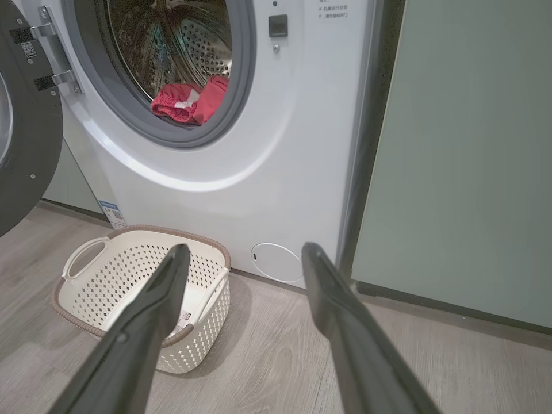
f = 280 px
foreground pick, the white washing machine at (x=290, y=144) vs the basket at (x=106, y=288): white washing machine
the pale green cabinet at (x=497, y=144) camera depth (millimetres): 356
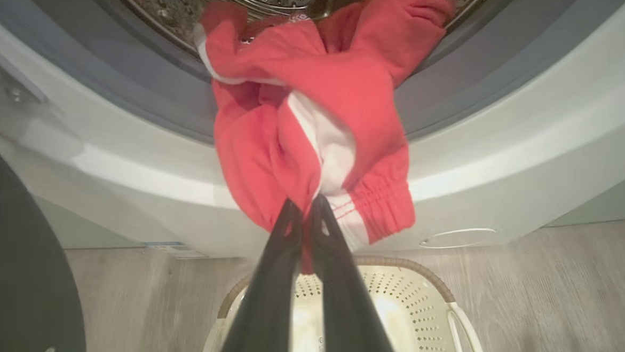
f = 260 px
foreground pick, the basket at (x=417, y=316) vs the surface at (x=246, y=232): surface at (x=246, y=232)
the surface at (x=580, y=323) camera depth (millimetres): 412
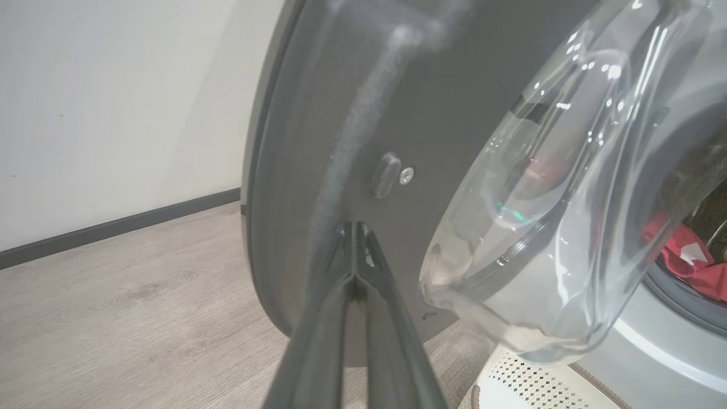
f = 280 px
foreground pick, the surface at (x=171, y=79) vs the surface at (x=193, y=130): surface at (x=171, y=79)
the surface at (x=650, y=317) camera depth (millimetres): 430
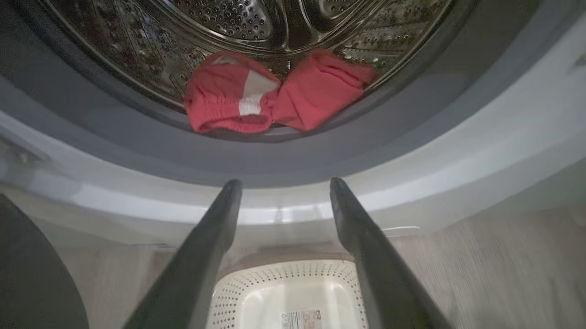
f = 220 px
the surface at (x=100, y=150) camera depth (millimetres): 209
